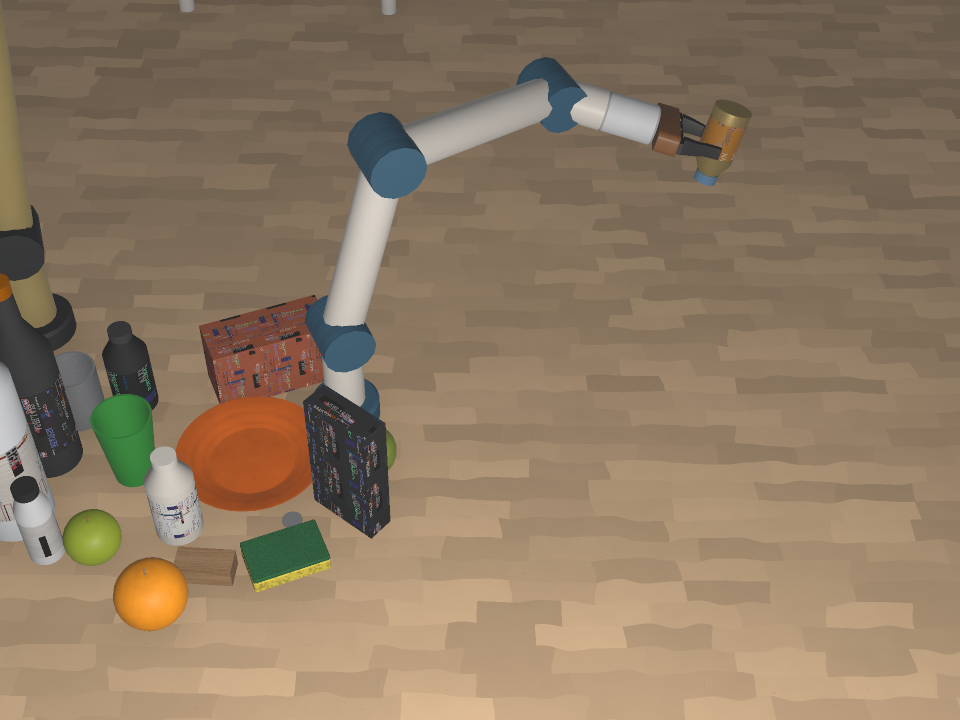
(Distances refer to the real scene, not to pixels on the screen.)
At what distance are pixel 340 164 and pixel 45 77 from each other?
23.09 inches

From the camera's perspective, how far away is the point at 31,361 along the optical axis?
1520 millimetres

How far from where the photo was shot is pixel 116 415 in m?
1.624

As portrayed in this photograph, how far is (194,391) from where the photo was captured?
1760mm

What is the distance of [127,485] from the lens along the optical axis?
1.640m

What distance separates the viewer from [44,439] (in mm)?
1601

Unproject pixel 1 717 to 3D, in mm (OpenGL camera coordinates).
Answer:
(-522, -390, -1416)

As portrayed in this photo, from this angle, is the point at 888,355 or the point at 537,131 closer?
the point at 888,355

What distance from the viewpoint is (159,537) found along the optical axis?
1.584 meters

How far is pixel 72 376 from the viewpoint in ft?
5.642

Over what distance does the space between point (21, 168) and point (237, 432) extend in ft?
1.408

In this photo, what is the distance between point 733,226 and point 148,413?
3.117 ft

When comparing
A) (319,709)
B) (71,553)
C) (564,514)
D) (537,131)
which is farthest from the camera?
(537,131)

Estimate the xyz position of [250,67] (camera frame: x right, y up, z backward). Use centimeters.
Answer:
(-40.9, 52.2, -231.3)

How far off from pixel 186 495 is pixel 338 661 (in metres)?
0.266

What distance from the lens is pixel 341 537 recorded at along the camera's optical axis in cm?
159.3

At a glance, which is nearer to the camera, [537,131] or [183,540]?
[183,540]
